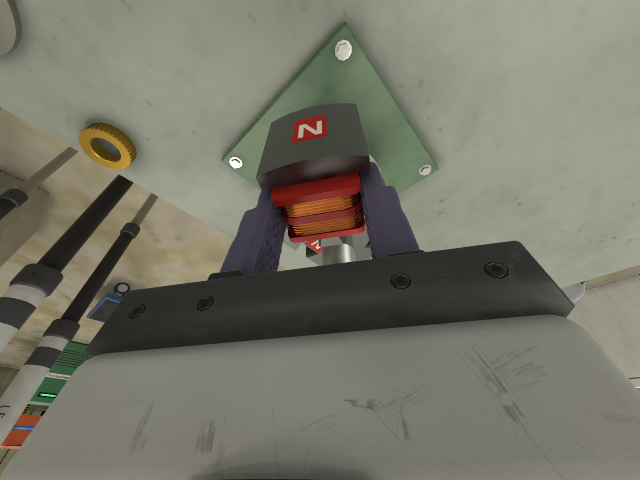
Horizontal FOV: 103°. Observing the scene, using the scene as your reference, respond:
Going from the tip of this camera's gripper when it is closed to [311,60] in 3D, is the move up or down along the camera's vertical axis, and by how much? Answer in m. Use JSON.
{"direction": "up", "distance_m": 0.114}

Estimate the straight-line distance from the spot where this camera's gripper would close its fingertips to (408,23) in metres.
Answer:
0.158

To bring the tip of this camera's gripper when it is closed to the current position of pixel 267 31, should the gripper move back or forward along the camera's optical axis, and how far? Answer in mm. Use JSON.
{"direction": "forward", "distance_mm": 48}

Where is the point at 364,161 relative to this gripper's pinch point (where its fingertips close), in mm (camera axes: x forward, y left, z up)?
(-34, -19, 4)

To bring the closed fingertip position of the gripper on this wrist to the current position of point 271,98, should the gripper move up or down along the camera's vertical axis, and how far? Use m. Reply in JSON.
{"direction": "up", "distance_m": 0.099}

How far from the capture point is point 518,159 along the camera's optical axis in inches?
11.16

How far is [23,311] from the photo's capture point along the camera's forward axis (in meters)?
0.429

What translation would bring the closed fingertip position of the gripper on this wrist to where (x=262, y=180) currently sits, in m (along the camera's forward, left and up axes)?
(-0.027, 0.029, -0.003)

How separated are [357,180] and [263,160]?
0.050 metres

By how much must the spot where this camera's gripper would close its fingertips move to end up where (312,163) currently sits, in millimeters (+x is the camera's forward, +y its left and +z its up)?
(-34, 4, 3)

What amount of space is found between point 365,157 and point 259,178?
5.1 cm

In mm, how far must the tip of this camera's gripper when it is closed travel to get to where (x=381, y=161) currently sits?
149

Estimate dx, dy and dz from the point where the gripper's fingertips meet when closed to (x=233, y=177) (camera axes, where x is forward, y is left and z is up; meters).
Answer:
(0.149, 0.103, 0.042)

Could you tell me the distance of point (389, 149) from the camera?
26.2 centimetres

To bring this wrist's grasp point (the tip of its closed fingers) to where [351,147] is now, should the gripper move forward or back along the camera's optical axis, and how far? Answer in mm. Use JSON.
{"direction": "back", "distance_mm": 32}

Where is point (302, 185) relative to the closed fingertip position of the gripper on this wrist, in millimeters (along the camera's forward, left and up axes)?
(-27, 9, -5)

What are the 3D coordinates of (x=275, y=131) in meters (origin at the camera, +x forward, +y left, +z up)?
(0.148, 0.026, 0.063)

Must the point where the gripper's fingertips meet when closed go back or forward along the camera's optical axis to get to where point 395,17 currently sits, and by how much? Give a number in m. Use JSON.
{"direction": "forward", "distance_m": 0.043}

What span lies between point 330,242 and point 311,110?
7.9 centimetres

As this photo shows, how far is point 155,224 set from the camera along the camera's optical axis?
147.5 cm
